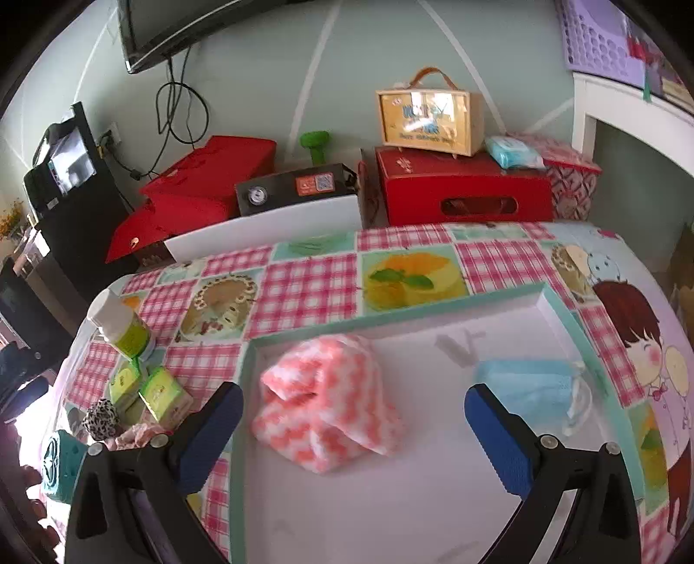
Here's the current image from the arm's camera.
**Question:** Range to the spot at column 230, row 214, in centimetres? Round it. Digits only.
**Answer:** 42

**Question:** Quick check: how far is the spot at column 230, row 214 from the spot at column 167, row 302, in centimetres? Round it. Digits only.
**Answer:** 19

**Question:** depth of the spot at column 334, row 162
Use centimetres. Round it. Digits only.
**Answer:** 61

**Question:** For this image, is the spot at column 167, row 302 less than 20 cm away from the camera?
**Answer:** no

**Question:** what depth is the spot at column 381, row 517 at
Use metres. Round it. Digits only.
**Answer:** 0.14

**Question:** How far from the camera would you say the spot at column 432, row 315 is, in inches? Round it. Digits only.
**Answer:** 9

